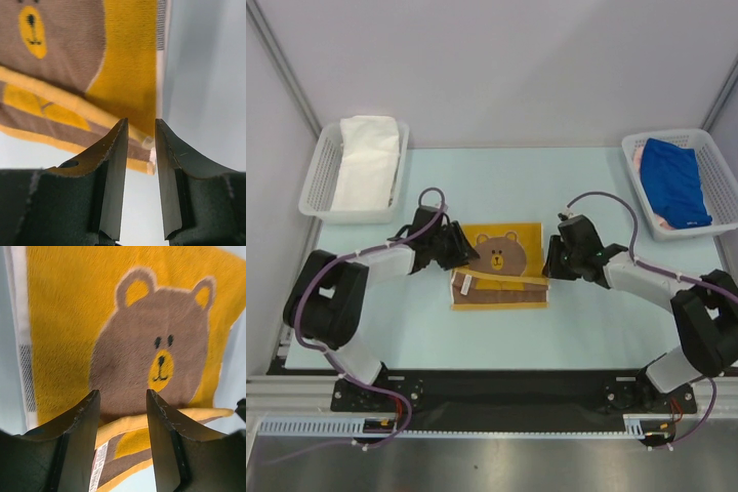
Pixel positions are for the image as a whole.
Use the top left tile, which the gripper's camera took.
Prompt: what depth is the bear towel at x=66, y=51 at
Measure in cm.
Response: 19.0 cm.

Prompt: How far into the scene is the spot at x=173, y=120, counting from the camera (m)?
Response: 0.192 m.

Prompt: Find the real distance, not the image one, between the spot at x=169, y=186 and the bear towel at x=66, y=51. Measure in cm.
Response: 16.3 cm.

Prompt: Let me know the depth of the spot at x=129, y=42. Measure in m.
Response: 0.166 m.

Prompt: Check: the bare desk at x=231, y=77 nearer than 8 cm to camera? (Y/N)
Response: N.

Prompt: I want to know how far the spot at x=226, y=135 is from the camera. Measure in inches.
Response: 6.8 in.

